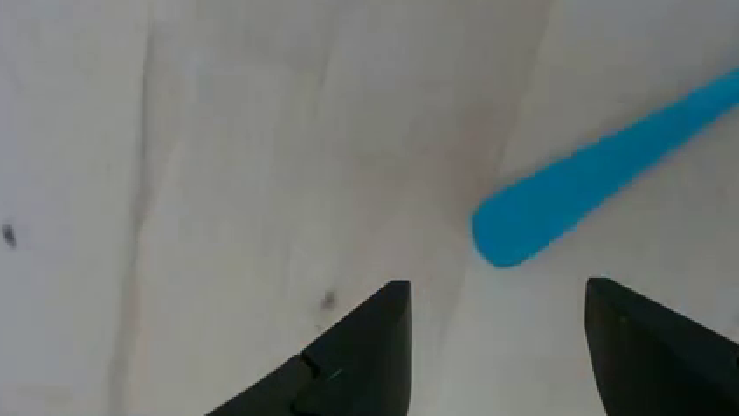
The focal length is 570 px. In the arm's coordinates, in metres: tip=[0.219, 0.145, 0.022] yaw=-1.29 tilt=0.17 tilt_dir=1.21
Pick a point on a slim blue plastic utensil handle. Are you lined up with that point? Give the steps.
Slim blue plastic utensil handle: at (673, 133)
Spot straight below the gripper: (500, 248)
Error right in the image ≈ 0.038 m
Error up in the image ≈ 0.028 m
Image right, in the arm's axes = (cos(yaw), sin(yaw)) = (cos(-1.29), sin(-1.29)) = (0.277, -0.961)
Image up, in the arm's axes = (-sin(yaw), cos(yaw)) = (0.961, 0.277)
Move = error right × image right + error up × image up = 0.038 × (0.277, -0.961) + 0.028 × (0.961, 0.277) = (0.037, -0.029) m
New position = tip + move = (0.219, 0.145) + (0.037, -0.029) = (0.256, 0.116) m
Length of the move = √(0.037² + (-0.029)²) = 0.047 m
Lined up (within 0.02 m)? 0.047 ≥ 0.02, so no
